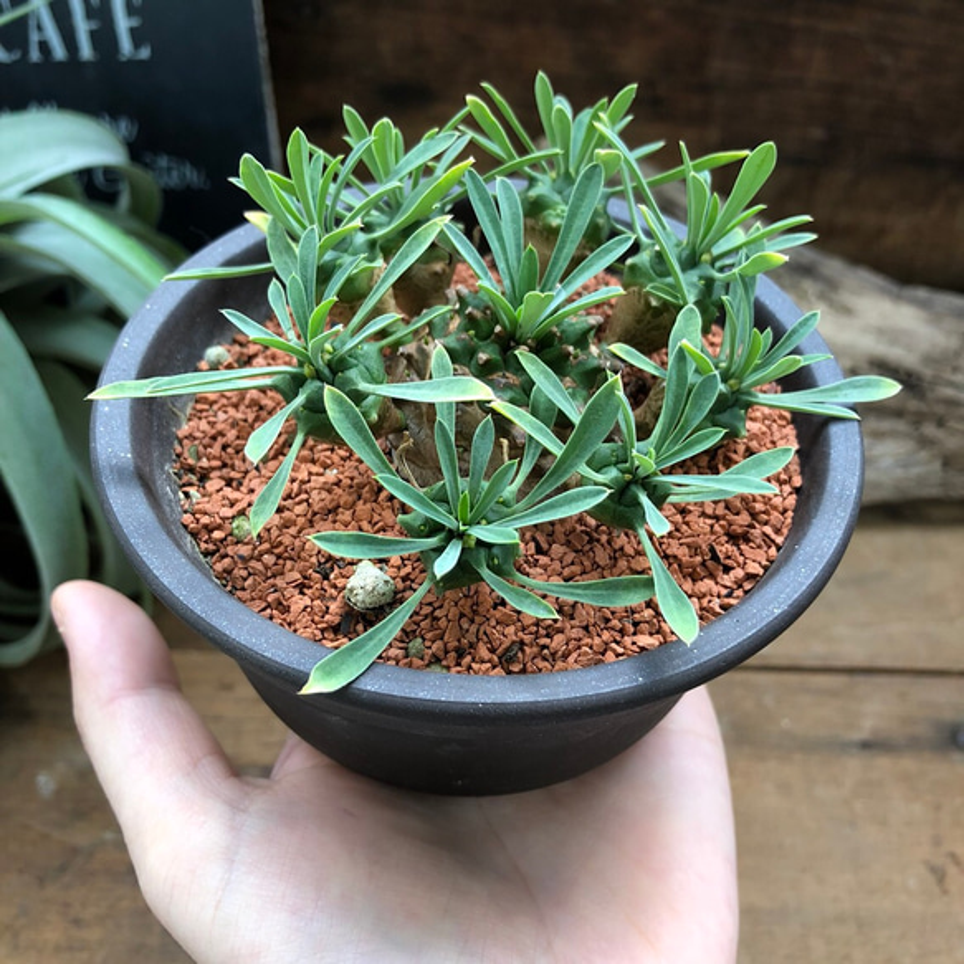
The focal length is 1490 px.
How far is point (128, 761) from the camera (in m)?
0.280
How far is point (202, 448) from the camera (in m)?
0.257
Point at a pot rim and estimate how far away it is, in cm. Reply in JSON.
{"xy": [442, 688], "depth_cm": 21.3}
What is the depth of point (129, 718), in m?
0.285
